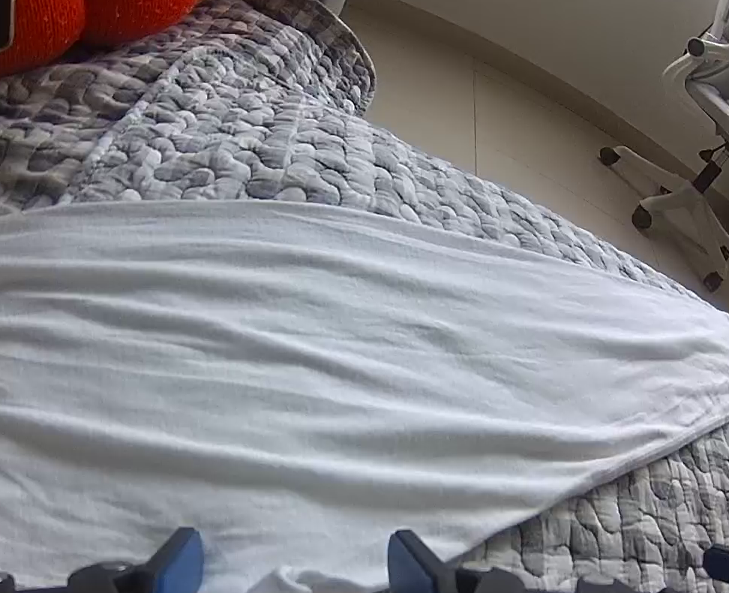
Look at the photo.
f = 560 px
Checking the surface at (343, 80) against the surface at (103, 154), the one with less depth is the surface at (103, 154).
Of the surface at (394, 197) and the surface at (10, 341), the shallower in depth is the surface at (10, 341).
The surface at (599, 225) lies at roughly fifty-six inches from the camera.
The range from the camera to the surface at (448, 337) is ten inches.
